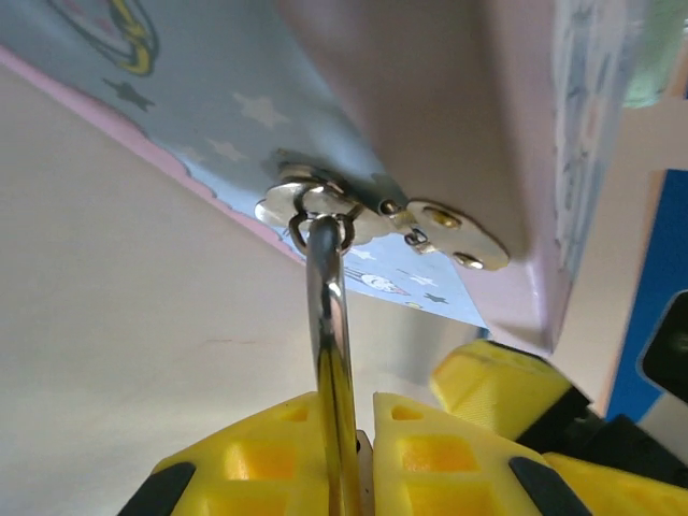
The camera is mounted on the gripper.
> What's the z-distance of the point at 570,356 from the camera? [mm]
Around 599 millimeters.
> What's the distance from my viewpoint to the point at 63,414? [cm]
Around 8.4 centimeters.
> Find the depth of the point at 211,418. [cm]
Around 11.9 centimeters.
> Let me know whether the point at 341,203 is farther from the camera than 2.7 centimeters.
Yes.
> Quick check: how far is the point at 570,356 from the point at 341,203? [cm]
Around 64.1 centimeters.
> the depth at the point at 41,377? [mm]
Around 79 millimeters.
